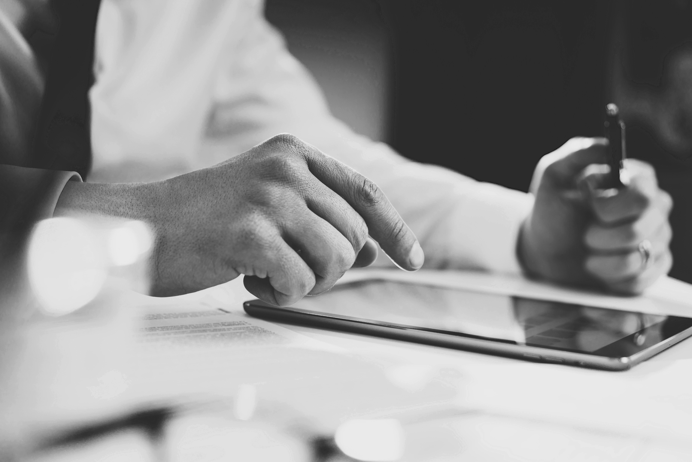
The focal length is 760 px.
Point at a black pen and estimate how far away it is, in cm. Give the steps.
Position in the image: (615, 142)
Endpoints: (612, 102), (618, 187)
Size in the image = sqrt((618 - 612)^2 + (187 - 102)^2) = 85 px
Real size: about 5.5 cm
Distance = focal length * real size / size in the image = 760 * 5.5 / 85 = 49.2 cm
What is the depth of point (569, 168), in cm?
54.8
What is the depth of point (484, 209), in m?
0.636
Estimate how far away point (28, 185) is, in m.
0.342
